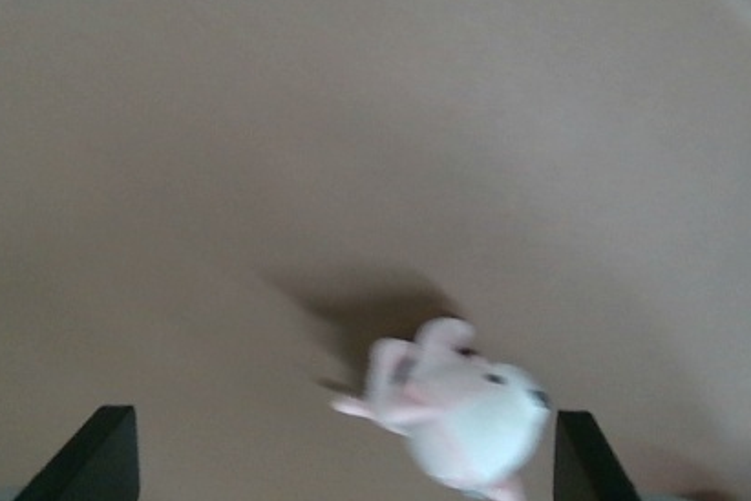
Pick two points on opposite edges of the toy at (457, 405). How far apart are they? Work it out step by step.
Real span ≈ 17.1 cm
Opposite edges: (373, 345), (529, 457)
Apparent span = √((529 - 373)² + (457 - 345)²) = 192 px
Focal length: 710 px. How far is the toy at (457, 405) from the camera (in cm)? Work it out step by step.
Depth = focal length × real span / apparent span = 710 × 17.1 / 192 = 63.2 cm
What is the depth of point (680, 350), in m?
0.732
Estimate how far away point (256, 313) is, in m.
0.646
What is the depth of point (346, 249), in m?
0.636
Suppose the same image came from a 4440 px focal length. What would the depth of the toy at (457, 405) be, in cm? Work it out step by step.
Depth = focal length × real span / apparent span = 4440 × 17.1 / 192 = 395.4 cm
